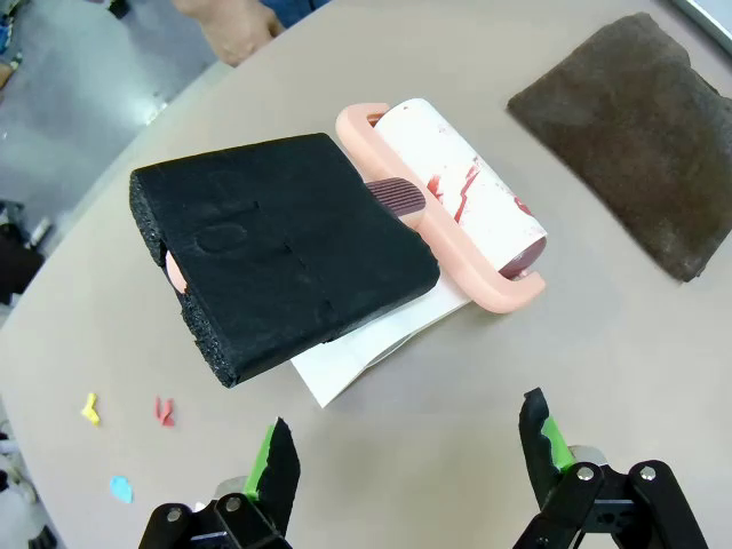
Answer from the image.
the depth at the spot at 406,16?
It's 0.28 m away.
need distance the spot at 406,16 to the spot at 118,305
approx 0.32 m
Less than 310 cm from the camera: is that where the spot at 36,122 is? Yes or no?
yes
